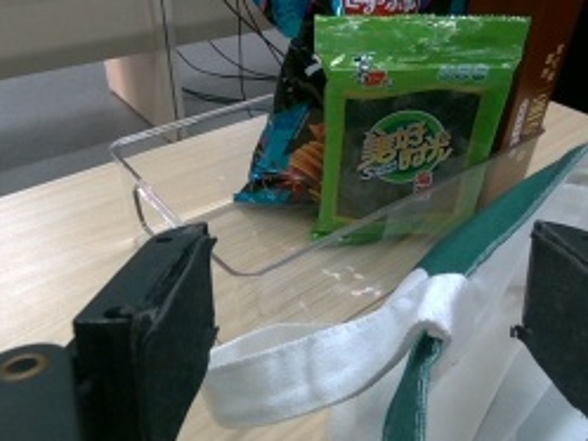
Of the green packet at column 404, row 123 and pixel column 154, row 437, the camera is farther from the green packet at column 404, row 123.
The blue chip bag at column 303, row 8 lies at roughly 0.296 m from the camera.
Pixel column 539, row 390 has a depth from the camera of 0.251 m.
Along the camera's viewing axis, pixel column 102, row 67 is 2.282 m out.
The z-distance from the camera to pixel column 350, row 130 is 0.300 m.
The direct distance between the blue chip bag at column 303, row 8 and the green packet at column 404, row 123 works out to 0.089 m.
